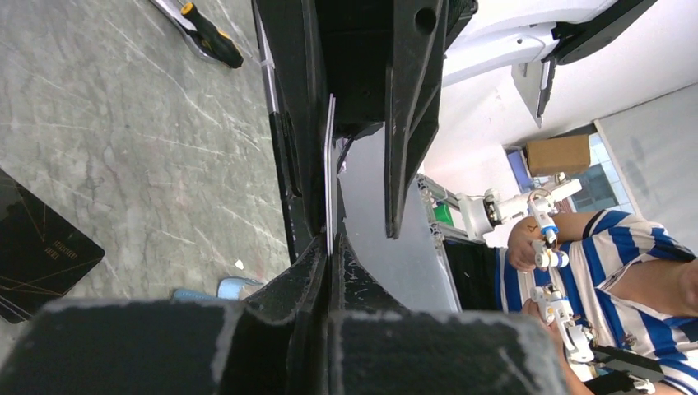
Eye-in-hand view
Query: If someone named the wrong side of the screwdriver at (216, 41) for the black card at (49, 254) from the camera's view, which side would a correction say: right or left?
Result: Left.
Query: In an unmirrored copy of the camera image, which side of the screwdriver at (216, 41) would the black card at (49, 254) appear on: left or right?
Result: Left.
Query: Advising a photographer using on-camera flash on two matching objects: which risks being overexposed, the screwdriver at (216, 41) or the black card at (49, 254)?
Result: The black card.
